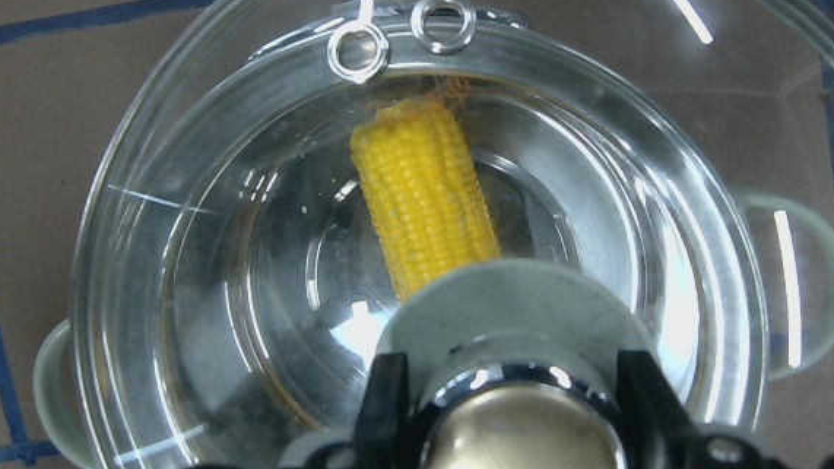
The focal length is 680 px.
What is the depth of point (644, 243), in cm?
26.8
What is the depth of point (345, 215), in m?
0.30
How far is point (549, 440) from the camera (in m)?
0.13
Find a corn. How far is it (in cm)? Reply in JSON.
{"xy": [411, 155], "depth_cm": 27.0}
